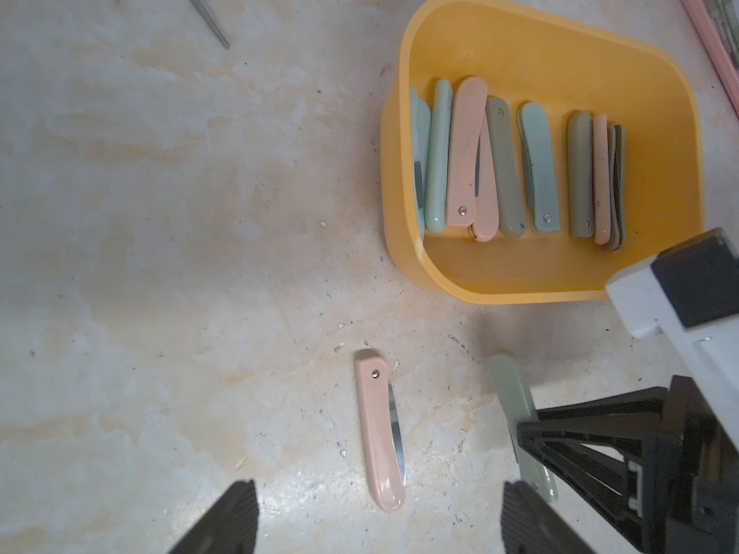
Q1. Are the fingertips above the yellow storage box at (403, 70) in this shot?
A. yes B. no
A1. B. no

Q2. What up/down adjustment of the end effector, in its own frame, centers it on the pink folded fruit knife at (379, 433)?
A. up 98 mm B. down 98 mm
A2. B. down 98 mm

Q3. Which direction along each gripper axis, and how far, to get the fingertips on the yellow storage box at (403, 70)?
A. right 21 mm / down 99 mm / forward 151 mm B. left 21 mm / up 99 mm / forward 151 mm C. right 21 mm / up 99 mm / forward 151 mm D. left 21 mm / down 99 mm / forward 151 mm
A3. C. right 21 mm / up 99 mm / forward 151 mm

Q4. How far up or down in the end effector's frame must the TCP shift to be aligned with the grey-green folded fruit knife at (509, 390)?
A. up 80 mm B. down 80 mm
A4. B. down 80 mm

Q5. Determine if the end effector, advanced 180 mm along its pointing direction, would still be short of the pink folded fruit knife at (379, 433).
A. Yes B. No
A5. B. No

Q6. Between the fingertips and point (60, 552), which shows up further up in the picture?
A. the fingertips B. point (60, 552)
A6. A. the fingertips

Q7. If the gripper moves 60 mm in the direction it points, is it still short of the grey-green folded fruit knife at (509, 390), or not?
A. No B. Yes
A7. B. Yes

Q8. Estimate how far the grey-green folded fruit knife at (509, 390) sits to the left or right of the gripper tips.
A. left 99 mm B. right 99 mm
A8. B. right 99 mm

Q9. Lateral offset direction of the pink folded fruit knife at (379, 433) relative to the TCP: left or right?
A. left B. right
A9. B. right

